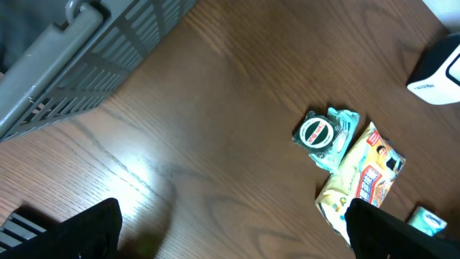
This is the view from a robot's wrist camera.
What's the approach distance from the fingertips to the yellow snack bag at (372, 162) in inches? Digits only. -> 11.6
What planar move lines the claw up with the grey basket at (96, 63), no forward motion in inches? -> left 4.6, up 1.4
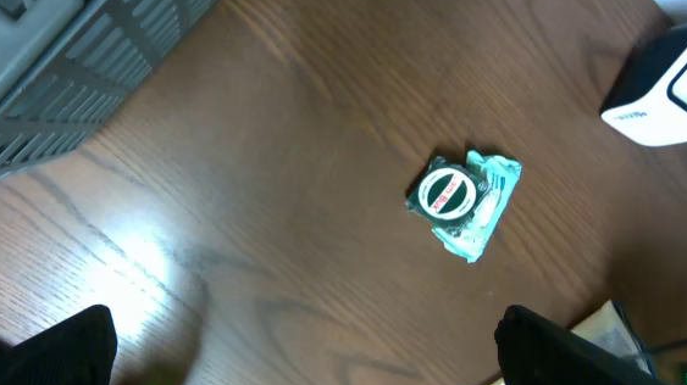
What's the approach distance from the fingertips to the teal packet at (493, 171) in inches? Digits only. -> 12.5
